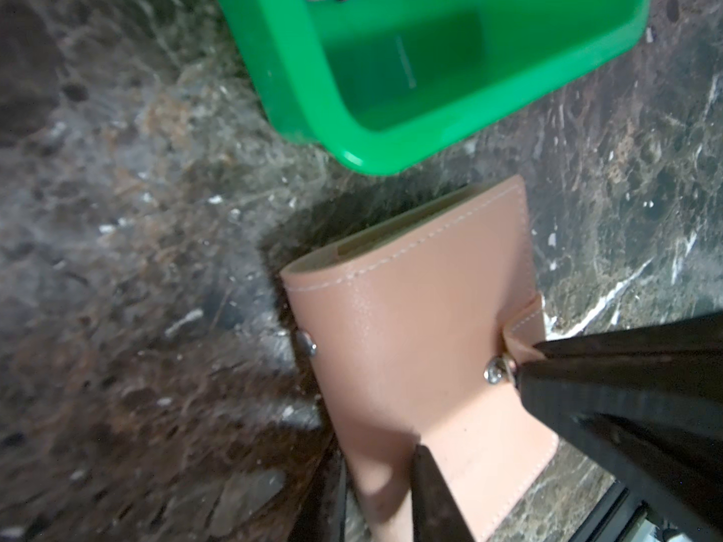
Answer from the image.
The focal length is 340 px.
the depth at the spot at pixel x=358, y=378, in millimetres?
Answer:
approx. 79 millimetres
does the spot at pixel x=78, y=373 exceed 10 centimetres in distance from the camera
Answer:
no
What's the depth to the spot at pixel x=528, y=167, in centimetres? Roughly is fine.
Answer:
approx. 13 centimetres
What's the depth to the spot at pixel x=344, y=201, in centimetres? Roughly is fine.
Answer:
approx. 9 centimetres
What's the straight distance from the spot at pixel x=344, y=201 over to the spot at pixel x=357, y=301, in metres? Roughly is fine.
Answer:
approx. 0.03 metres
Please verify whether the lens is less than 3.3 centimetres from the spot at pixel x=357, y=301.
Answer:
no
